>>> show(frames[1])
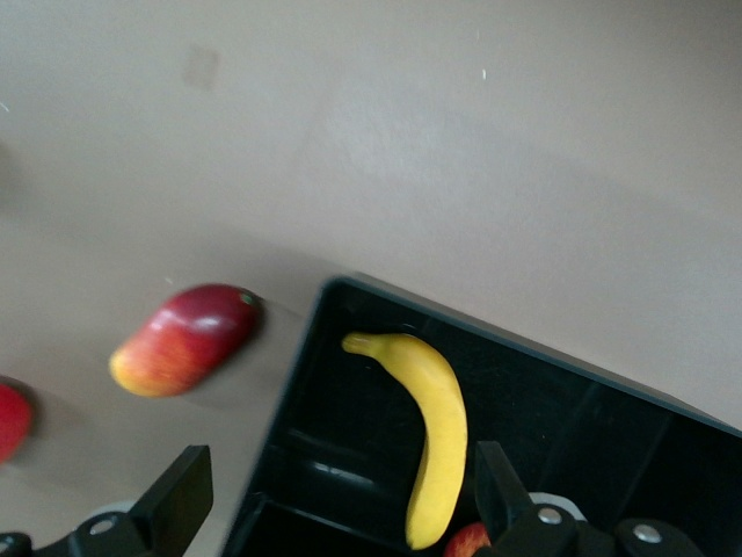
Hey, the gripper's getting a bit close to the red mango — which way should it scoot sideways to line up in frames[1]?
Left.
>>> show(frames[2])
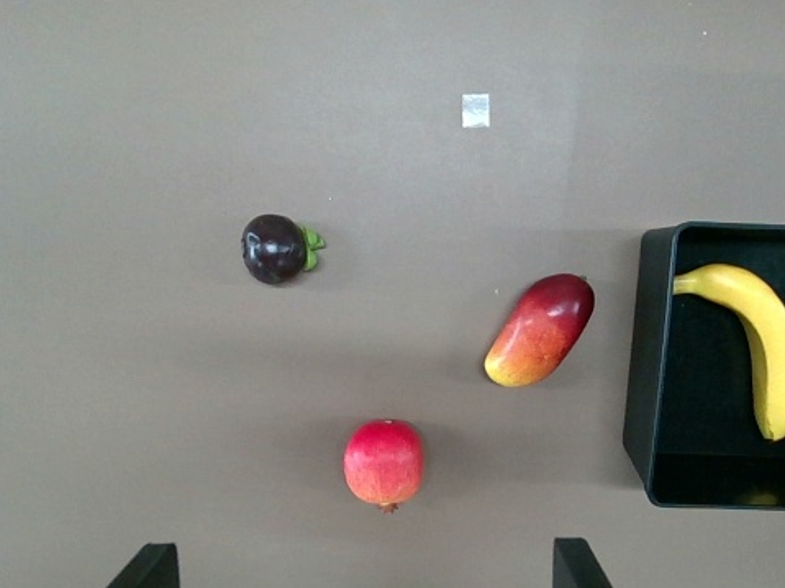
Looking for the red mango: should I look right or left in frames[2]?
Right.
